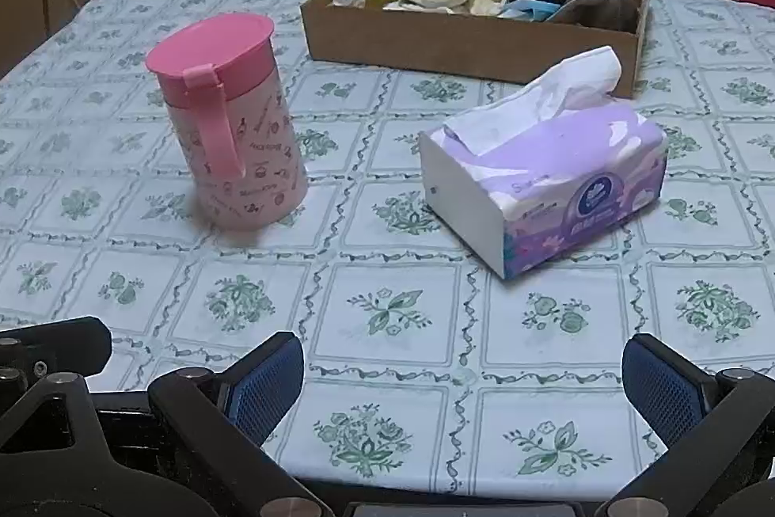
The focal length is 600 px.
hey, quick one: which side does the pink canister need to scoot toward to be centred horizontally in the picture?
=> Right.
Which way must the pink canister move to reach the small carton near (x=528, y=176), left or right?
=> Right.
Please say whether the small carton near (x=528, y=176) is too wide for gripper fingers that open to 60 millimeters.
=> Yes.
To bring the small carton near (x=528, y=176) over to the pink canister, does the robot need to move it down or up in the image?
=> Up.
